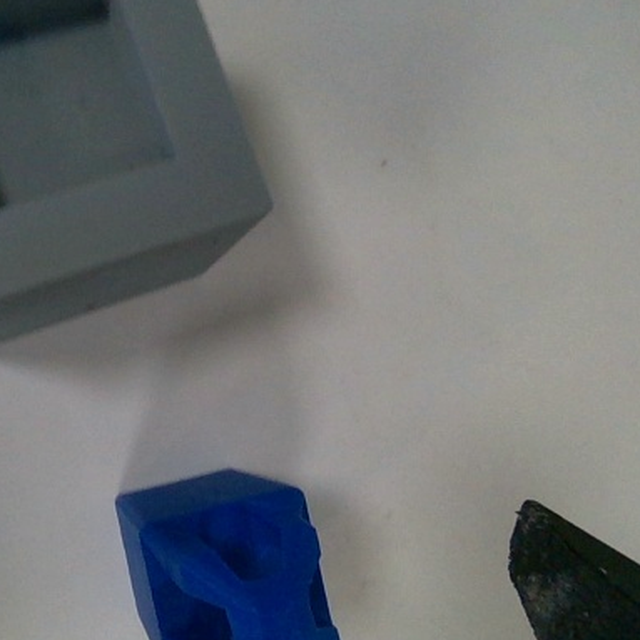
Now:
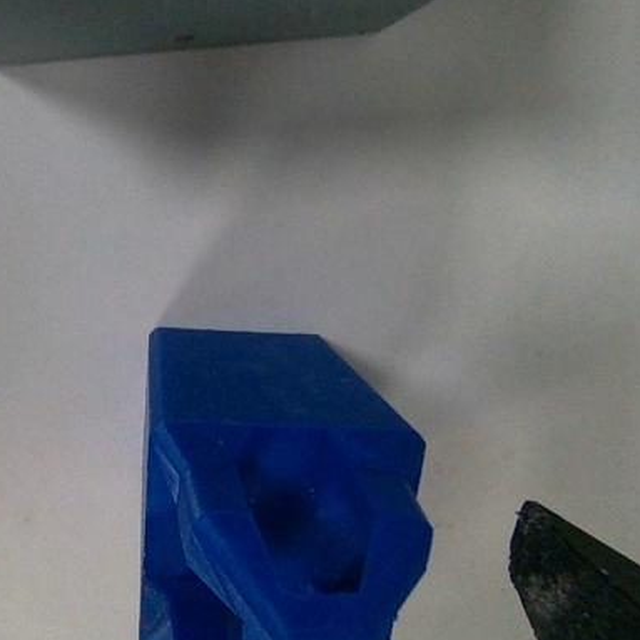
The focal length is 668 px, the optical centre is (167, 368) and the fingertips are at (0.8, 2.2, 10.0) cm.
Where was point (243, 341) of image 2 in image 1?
[180, 484]
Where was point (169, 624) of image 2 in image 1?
out of view
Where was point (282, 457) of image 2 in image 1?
[223, 525]
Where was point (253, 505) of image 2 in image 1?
[213, 549]
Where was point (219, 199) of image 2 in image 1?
[137, 397]
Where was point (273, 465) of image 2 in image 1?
[219, 532]
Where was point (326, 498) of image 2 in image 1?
[258, 546]
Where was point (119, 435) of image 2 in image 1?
[112, 584]
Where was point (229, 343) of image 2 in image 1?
[171, 486]
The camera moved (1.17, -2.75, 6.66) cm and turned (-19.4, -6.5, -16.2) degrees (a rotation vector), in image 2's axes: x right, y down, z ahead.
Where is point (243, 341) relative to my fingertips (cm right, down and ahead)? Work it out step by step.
Same point in image 1: (180, 484)
Lens distortion: small
With the camera's turn undone = (180, 484) rotated by (19.4, 6.5, 16.2) degrees = (255, 268)
Disparity in y = 268 - 341 = -73 px
Pixels from centre = 268 - 368 = -100 px
Depth = (focal length · move down - pixels from centre · move ahead) / disparity = (668 · (-2.75) - (-100) · 6.66) / (-73) = (-1837 - (-666)) / (-73) = -1171 / (-73) = 16.0 cm
Right of the camera = (x - centre x) · depth / focal length = (243 - 167) · 16.0 / 668 = 1.8 cm
Down from the camera = (y - centre y) · depth / focal length = (341 - 368) · 16.0 / 668 = -0.6 cm
From the fingertips = (right, down, depth) - fingertips = (1.8, -0.6, 16.0) - (0.8, 2.2, 10.0) = (1.0, -2.8, 6.0) cm
If I closed now, would that point be between the fingertips? no
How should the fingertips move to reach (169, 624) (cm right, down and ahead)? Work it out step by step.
Same point in image 1: out of view, so can't triangulate
Depth ≈ 10.9 cm
Right of the camera = (x - centre x) · depth / focal length = (169 - 167) · 10.9 / 668 = 0.0 cm
Down from the camera = (y - centre y) · depth / focal length = (624 - 368) · 10.9 / 668 = 4.2 cm
From the fingertips = (right, down, depth) - fingertips = (0.0, 4.2, 10.9) - (0.8, 2.2, 10.0) = (-0.8, 2.0, 0.9) cm
If I closed now, would that point be between the fingertips? no
